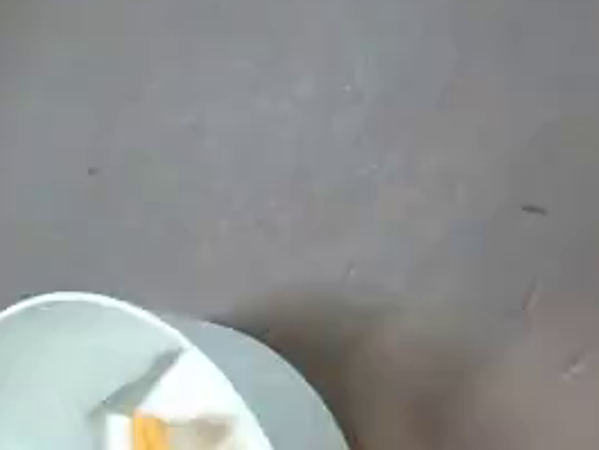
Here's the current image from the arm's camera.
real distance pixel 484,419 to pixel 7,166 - 16 cm
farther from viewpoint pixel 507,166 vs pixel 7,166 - Pixel 7,166
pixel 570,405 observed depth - 18 cm
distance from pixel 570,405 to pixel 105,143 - 14 cm
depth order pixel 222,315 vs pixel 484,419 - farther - Pixel 222,315
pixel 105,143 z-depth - 25 cm
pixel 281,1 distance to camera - 22 cm
